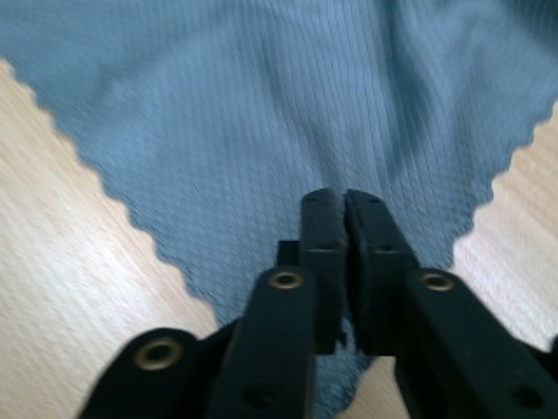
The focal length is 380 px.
> Could you figure out which of point (318, 41) and point (379, 236) is farther away?
Point (318, 41)
> How much distance separates the camera from point (517, 53), in mm?
135 millimeters
> Between point (335, 74) and point (72, 63), what's the distance, in mm?
92 millimeters
> What's the range from the camera to point (190, 61), in mm?
130 millimeters
